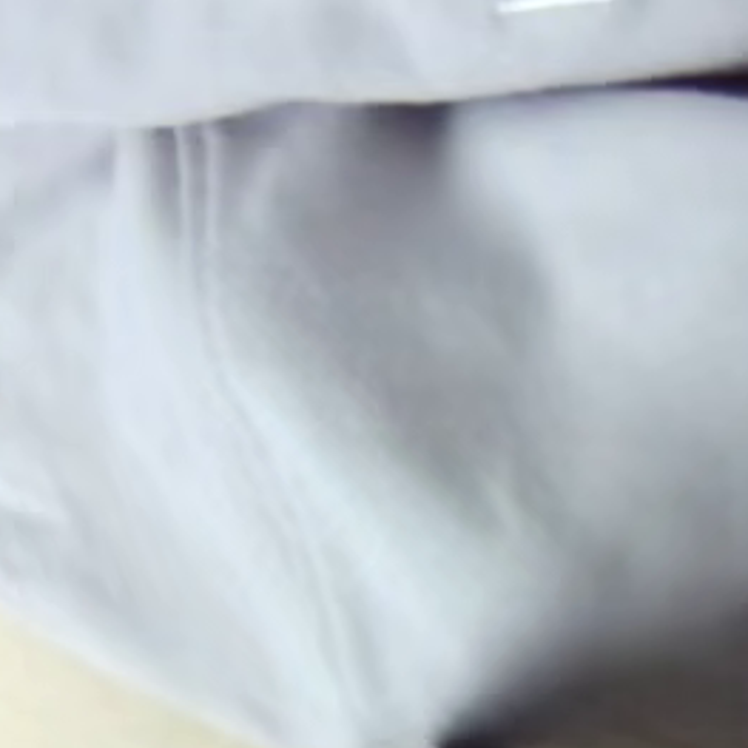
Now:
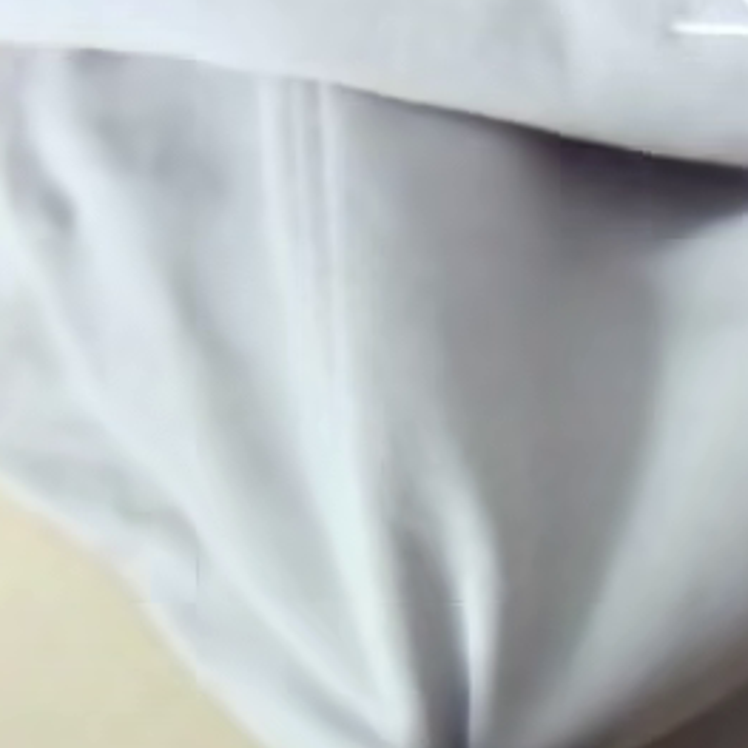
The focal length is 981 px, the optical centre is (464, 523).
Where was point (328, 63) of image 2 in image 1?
[137, 103]
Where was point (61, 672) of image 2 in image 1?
out of view
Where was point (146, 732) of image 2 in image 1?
out of view
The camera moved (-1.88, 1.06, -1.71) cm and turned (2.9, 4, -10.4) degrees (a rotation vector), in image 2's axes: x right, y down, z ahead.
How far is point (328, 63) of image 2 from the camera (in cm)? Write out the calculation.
In image 1: (137, 103)
Lens distortion: too large to triangulate
Estimated depth: about 12.2 cm
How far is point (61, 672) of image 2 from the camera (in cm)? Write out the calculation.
In image 1: out of view, so can't triangulate
Estimated depth: about 20.5 cm
